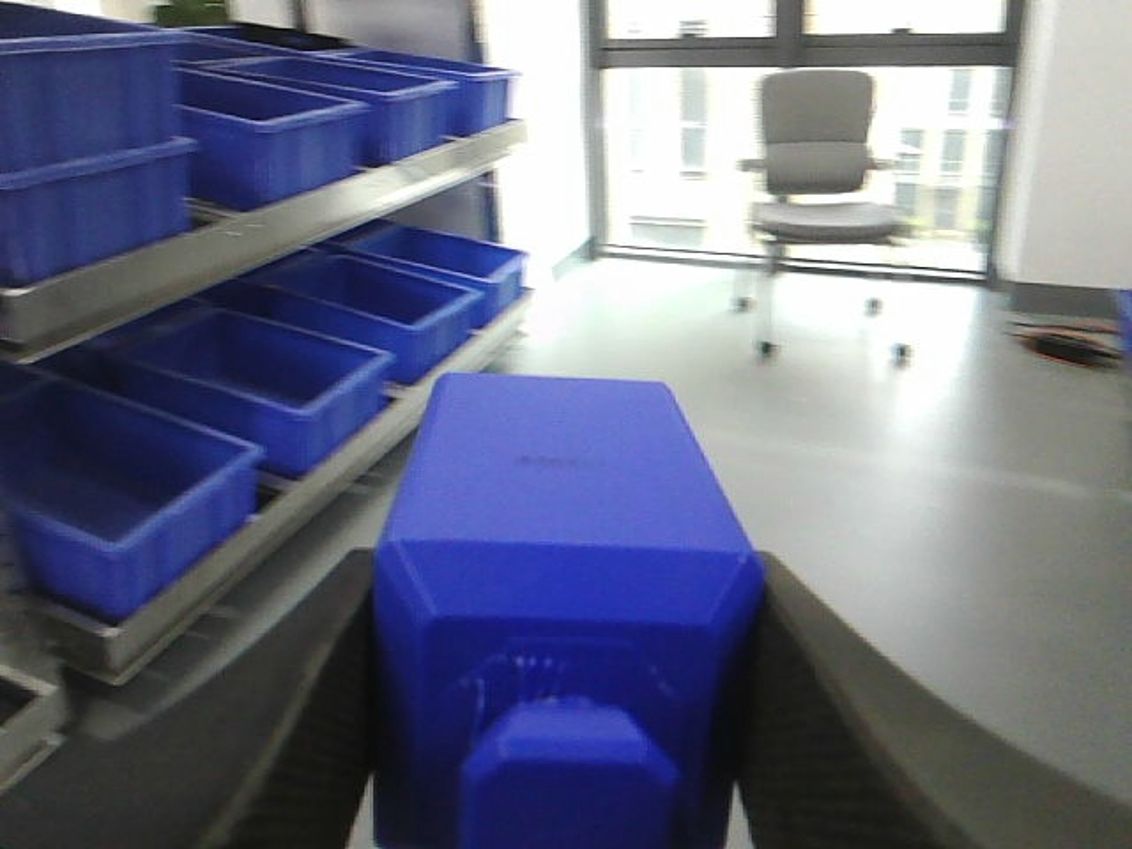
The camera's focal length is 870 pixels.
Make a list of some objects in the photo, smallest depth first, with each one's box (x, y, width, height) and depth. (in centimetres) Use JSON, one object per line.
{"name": "metal shelf rack", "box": [0, 120, 531, 565], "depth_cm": 123.8}
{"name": "gray office chair", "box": [739, 69, 163, 288], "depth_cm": 321.5}

